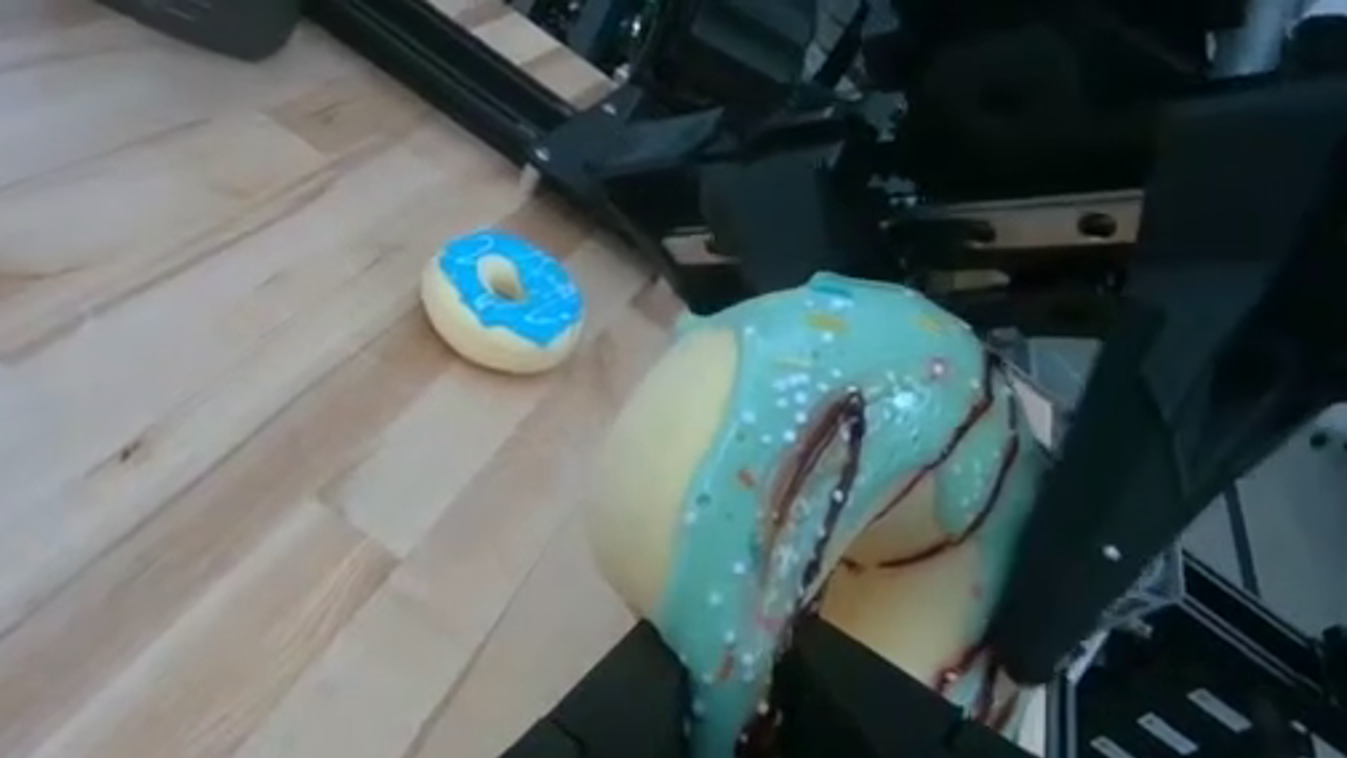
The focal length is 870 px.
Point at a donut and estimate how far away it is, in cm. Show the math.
Position in the image: (502, 297)
Opposite edges: (431, 264), (574, 342)
Size in the image = √((574 - 431)² + (342 - 264)²) = 163 px
Real size ≈ 7.8 cm
Distance = focal length · real size / size in the image = 870 · 7.8 / 163 = 41.6 cm
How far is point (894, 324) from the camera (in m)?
0.106
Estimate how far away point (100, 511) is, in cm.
29.8
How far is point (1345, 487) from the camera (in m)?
3.679
